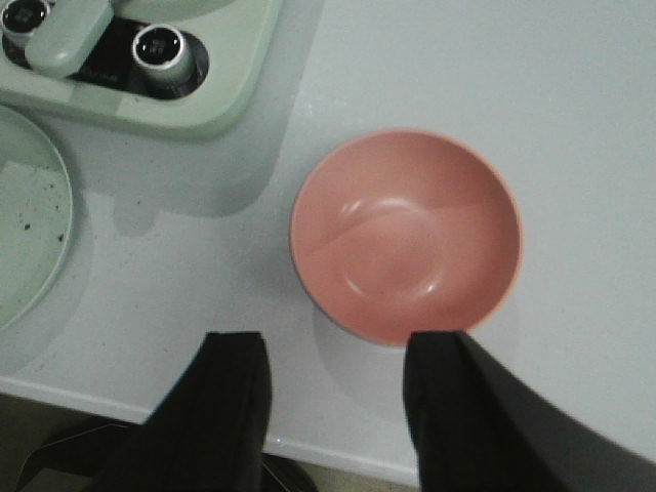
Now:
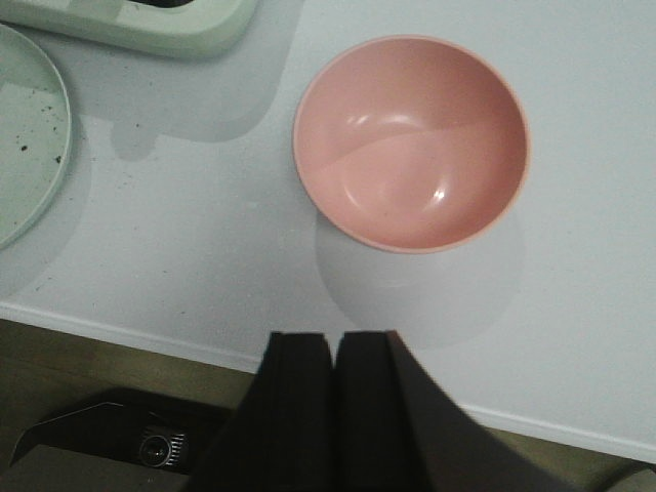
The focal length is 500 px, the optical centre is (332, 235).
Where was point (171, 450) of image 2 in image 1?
hidden
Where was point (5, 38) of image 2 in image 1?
[7, 117]
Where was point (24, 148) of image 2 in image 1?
[27, 227]
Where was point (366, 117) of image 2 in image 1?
[361, 201]
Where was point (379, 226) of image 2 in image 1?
[374, 306]
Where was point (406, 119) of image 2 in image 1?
[400, 202]
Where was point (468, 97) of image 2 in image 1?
[460, 181]
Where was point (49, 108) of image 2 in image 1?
[51, 186]
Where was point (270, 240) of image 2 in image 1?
[267, 318]
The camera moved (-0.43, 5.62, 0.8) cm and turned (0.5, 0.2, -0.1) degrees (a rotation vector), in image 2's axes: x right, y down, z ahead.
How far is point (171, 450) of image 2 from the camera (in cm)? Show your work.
Match in image 1: hidden, so can't triangulate
Estimated depth ≈ 87.6 cm
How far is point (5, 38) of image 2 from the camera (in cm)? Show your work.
Match in image 1: (7, 117)
Lens distortion: small
Corrected for the turn = (7, 117) rotated by (-0.5, -0.2, 0.1) degrees = (5, 121)
Shift in y = 121 - 38 = 83 px
Pixels from centre = 121 - 235 = -114 px
Depth = (focal length * move down - pixels from centre * move ahead) / shift = (500 * 5.62 - (-114) * 0.8) / 83 = (2810 - (-91.2)) / 83 = 2901.2 / 83 = 35.0 cm
